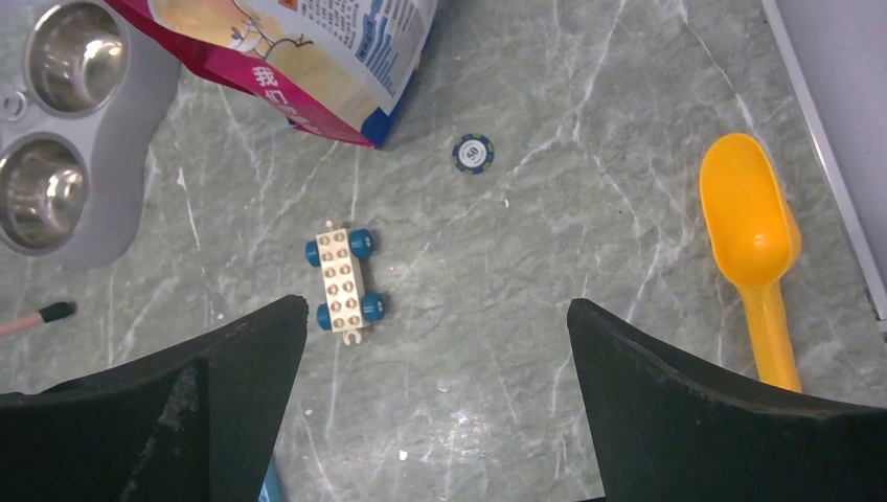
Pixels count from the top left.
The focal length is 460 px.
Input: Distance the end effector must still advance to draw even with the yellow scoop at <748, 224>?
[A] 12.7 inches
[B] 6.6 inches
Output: B
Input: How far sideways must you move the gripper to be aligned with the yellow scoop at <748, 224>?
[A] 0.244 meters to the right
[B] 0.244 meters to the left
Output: A
